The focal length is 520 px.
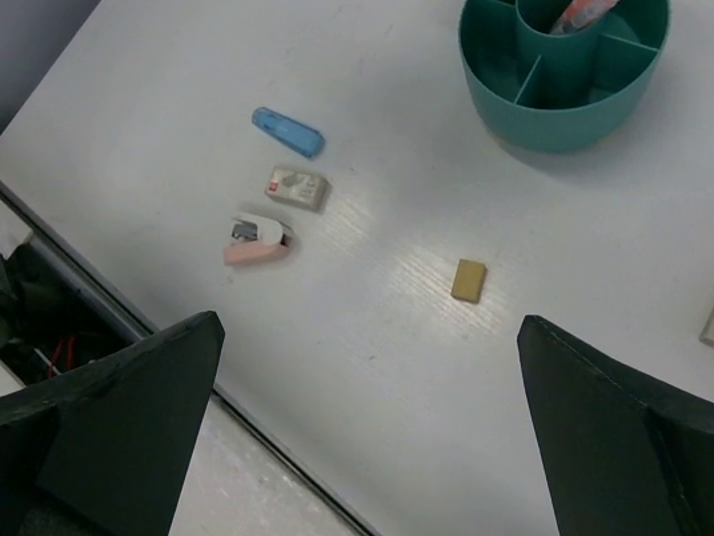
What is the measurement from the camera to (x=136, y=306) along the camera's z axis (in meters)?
0.549

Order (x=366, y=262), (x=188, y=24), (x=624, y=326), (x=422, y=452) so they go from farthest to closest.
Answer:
(x=188, y=24) > (x=366, y=262) > (x=422, y=452) > (x=624, y=326)

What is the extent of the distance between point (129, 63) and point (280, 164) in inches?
10.06

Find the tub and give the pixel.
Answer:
(482, 76)

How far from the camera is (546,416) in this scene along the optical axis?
0.399ft

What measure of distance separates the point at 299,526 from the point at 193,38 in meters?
0.526

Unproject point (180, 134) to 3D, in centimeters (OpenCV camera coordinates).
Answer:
(-19.3, -14.7, 57.9)

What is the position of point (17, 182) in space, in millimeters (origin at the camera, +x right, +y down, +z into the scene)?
(-405, -103, 641)

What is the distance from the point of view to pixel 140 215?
572 millimetres

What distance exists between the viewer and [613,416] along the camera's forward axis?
8.6 cm

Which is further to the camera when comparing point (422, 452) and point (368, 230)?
point (368, 230)

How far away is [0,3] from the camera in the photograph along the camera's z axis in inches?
24.80

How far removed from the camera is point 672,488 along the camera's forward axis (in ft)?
0.222

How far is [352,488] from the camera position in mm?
442

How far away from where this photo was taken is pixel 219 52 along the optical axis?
0.588 meters

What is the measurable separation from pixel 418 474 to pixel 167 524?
339 mm

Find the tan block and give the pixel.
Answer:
(469, 280)

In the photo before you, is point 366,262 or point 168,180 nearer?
point 366,262

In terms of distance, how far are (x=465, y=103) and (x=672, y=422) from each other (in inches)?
17.69
